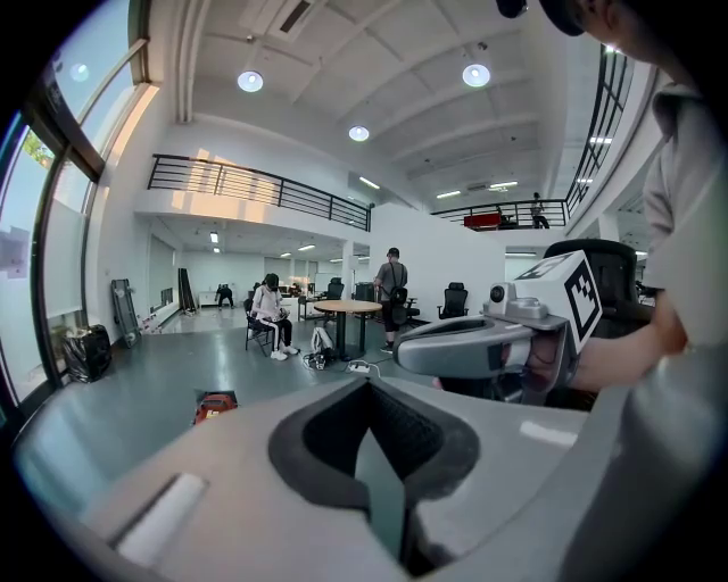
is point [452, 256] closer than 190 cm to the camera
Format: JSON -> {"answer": false}
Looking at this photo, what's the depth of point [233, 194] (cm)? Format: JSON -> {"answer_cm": 303.2}
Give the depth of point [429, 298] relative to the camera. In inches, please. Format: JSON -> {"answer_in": 167.4}
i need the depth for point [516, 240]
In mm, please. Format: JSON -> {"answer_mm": 3745}
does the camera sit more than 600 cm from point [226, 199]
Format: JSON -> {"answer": false}
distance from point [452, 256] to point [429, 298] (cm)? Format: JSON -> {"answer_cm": 119.5}
